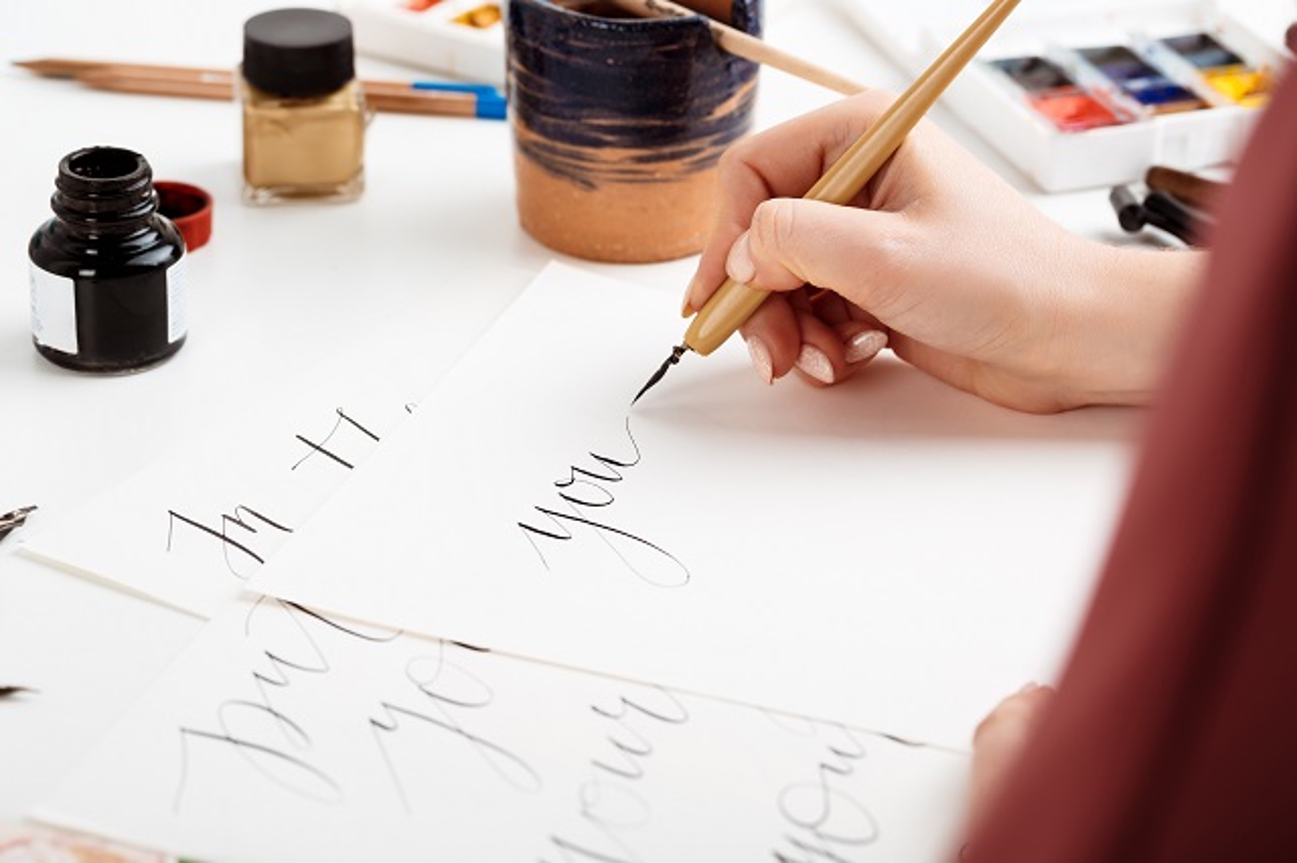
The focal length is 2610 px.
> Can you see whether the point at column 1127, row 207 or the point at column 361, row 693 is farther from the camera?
The point at column 1127, row 207
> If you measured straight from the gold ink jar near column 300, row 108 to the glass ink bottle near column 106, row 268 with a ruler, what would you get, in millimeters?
Approx. 124 millimeters
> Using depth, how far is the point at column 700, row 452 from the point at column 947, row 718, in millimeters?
Approx. 123 millimeters
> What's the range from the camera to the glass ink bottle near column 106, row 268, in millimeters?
Approx. 714 millimeters
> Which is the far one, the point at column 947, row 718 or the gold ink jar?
The gold ink jar
